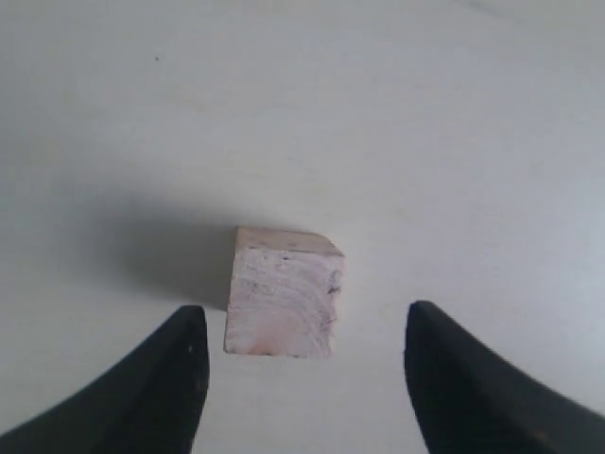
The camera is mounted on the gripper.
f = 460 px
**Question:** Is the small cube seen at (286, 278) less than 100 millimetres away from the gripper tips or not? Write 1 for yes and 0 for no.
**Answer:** 1

